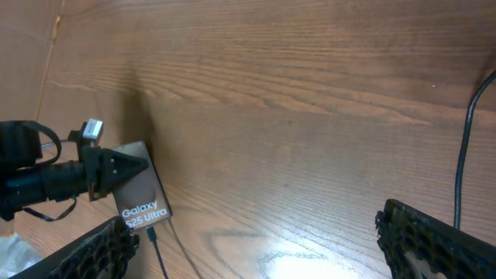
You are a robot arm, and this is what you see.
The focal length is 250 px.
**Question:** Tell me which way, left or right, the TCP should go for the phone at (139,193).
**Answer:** From what I can see, left.

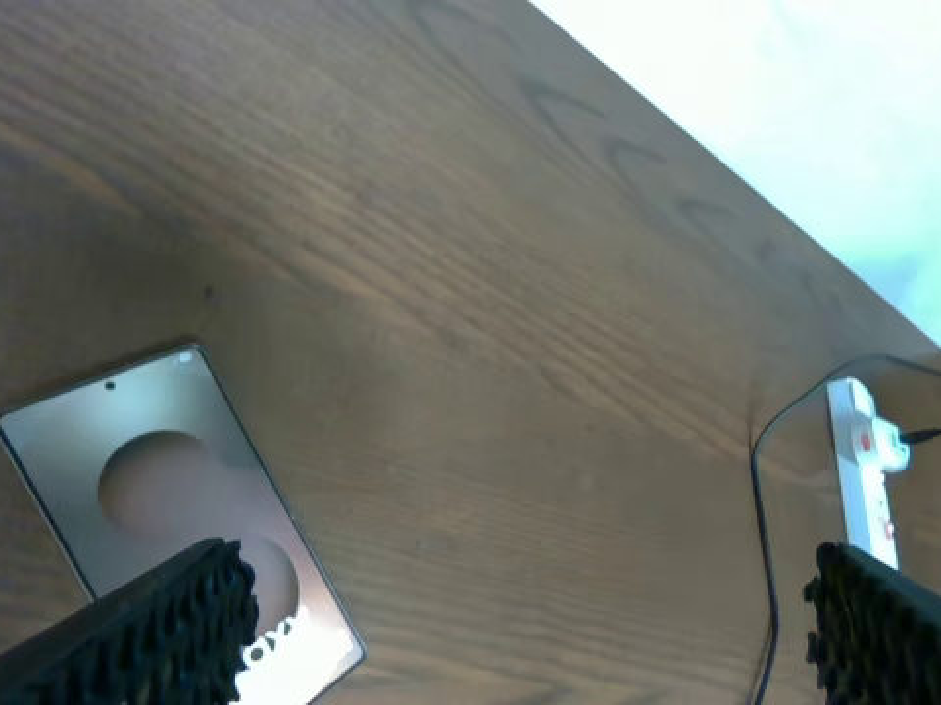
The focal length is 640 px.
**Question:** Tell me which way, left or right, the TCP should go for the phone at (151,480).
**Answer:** From what I can see, left.

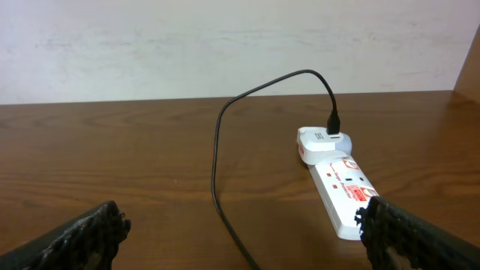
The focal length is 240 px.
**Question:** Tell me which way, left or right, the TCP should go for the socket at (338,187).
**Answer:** From what I can see, right.

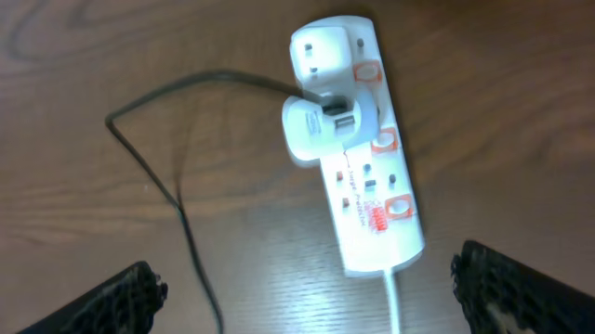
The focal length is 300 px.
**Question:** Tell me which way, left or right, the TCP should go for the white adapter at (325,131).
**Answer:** From what I can see, right.

